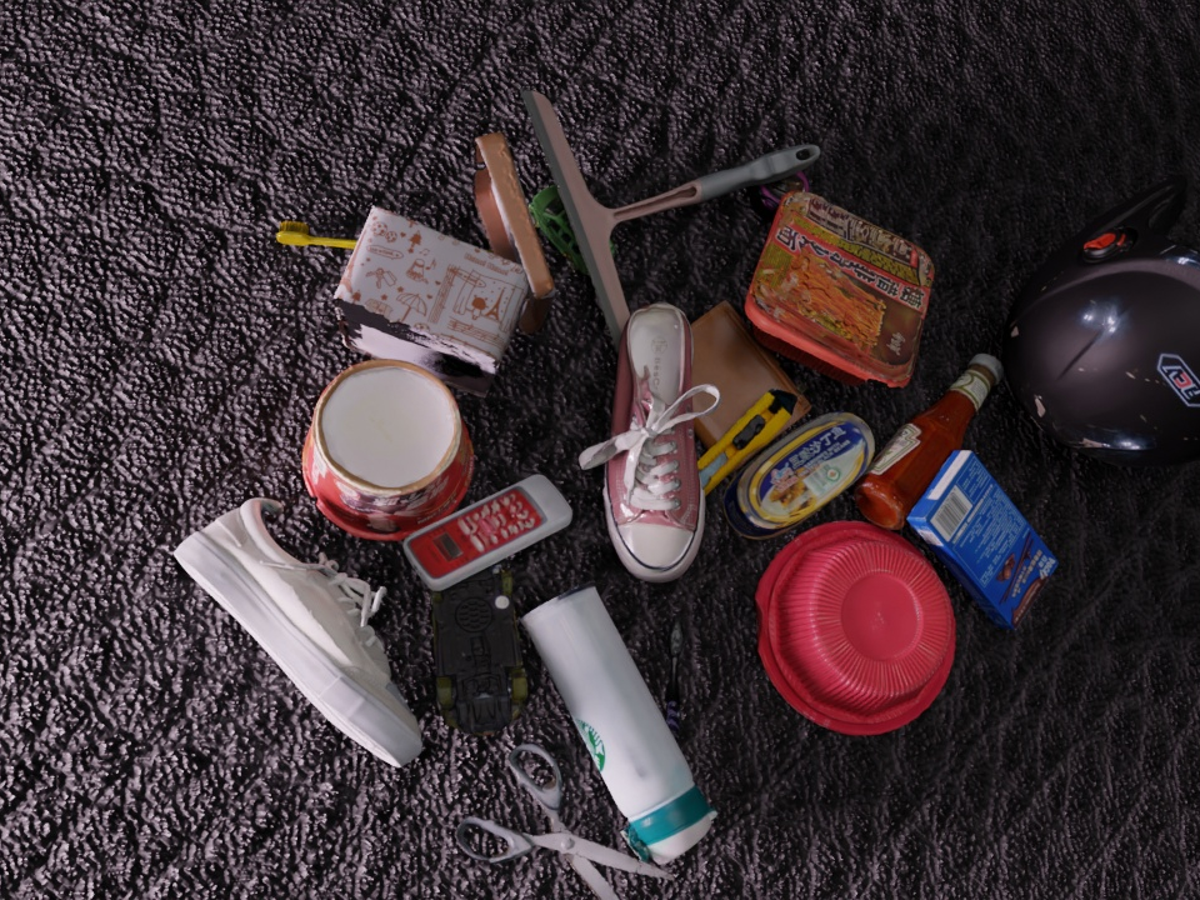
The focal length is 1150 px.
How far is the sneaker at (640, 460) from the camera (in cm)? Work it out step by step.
Opposite edges: (670, 304), (637, 578)
True span parallel to the image plane ≈ 23.1 cm
Span in the image = √((670 - 637)² + (578 - 304)²) = 276 px
Depth = focal length × true span / span in the image = 1150 × 23.1 / 276 = 96.2 cm
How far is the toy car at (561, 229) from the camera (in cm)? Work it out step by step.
Opposite edges: (547, 186), (580, 273)
True span parallel to the image plane ≈ 8.5 cm
Span in the image = √((580 - 547)² + (273 - 186)²) = 93 px
Depth = focal length × true span / span in the image = 1150 × 8.5 / 93 = 105.1 cm
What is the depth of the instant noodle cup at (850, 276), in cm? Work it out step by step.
Opposite edges: (758, 260), (924, 320)
True span parallel to the image plane ≈ 16.2 cm
Span in the image = √((924 - 758)² + (320 - 260)²) = 177 px
Depth = focal length × true span / span in the image = 1150 × 16.2 / 177 = 105.3 cm
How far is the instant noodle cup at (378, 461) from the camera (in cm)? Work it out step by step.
Opposite edges: (388, 359), (388, 540)
True span parallel to the image plane ≈ 14.4 cm
Span in the image = 540 - 359 = 181 px
Depth = focal length × true span / span in the image = 1150 × 14.4 / 181 = 91.5 cm
